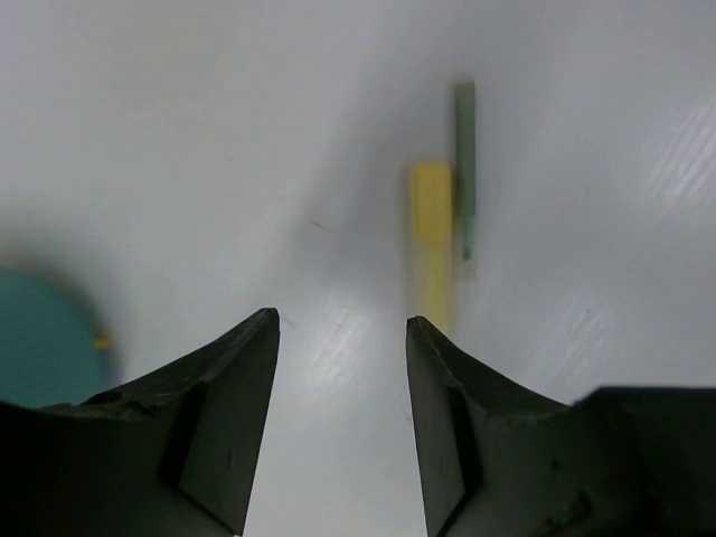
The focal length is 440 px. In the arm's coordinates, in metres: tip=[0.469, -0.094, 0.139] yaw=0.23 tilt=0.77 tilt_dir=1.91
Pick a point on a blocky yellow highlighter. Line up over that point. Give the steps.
Blocky yellow highlighter: at (429, 214)
Spot straight below the gripper: (370, 276)
Error right in the image ≈ 0.035 m
Error up in the image ≈ 0.038 m
Image right, in the arm's axes = (cos(yaw), sin(yaw)) = (cos(0.23), sin(0.23)) = (0.974, 0.228)
Image up, in the arm's axes = (-sin(yaw), cos(yaw)) = (-0.228, 0.974)
Move = error right × image right + error up × image up = 0.035 × (0.974, 0.228) + 0.038 × (-0.228, 0.974) = (0.025, 0.045) m
Target = tip + move = (0.469, -0.094) + (0.025, 0.045) = (0.494, -0.049) m
Length of the move = √(0.025² + 0.045²) = 0.051 m
Lined up already (within 0.02 m)? 0.051 ≥ 0.02, so no
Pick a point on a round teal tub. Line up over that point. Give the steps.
Round teal tub: at (39, 348)
Spot straight below the gripper: (370, 276)
Error right in the image ≈ -0.180 m
Error up in the image ≈ -0.037 m
Image right, in the arm's axes = (cos(yaw), sin(yaw)) = (cos(0.23), sin(0.23)) = (0.974, 0.228)
Image up, in the arm's axes = (-sin(yaw), cos(yaw)) = (-0.228, 0.974)
Move = error right × image right + error up × image up = -0.180 × (0.974, 0.228) + (-0.037) × (-0.228, 0.974) = (-0.167, -0.077) m
Target = tip + move = (0.469, -0.094) + (-0.167, -0.077) = (0.302, -0.171) m
Length of the move = √((-0.167)² + (-0.077)²) = 0.184 m
Lined up already (within 0.02 m)? 0.184 ≥ 0.02, so no
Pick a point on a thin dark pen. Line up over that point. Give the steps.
Thin dark pen: at (465, 156)
Spot straight below the gripper: (370, 276)
Error right in the image ≈ 0.055 m
Error up in the image ≈ 0.072 m
Image right, in the arm's axes = (cos(yaw), sin(yaw)) = (cos(0.23), sin(0.23)) = (0.974, 0.228)
Image up, in the arm's axes = (-sin(yaw), cos(yaw)) = (-0.228, 0.974)
Move = error right × image right + error up × image up = 0.055 × (0.974, 0.228) + 0.072 × (-0.228, 0.974) = (0.037, 0.083) m
Target = tip + move = (0.469, -0.094) + (0.037, 0.083) = (0.506, -0.011) m
Length of the move = √(0.037² + 0.083²) = 0.091 m
Lined up already (within 0.02 m)? 0.091 ≥ 0.02, so no
